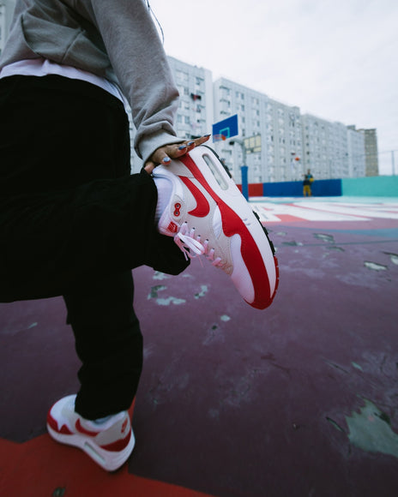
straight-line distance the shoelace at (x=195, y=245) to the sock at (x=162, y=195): 10.7 cm
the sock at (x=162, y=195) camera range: 51.7 cm
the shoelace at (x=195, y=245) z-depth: 52.7 cm
